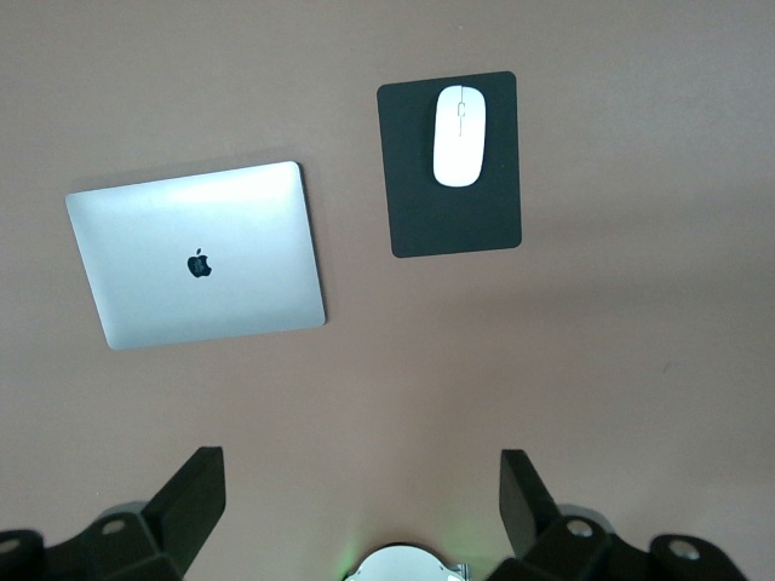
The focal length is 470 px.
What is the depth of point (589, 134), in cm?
56.1
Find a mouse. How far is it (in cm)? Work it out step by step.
Location: (458, 133)
Edge pixels: (455, 187), (463, 85)
Span in the image = sqrt((463 - 455)^2 + (187 - 85)^2) = 102 px
Physical span: about 11.3 cm
Depth = focal length * physical span / span in the image = 470 * 11.3 / 102 = 52.1 cm
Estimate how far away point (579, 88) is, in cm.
54.8
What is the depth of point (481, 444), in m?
0.666
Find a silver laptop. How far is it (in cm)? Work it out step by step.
Location: (197, 257)
Edge pixels: (87, 275), (311, 242)
Span in the image = sqrt((311 - 87)^2 + (275 - 242)^2) = 226 px
Physical span: about 30.4 cm
Depth = focal length * physical span / span in the image = 470 * 30.4 / 226 = 63.2 cm
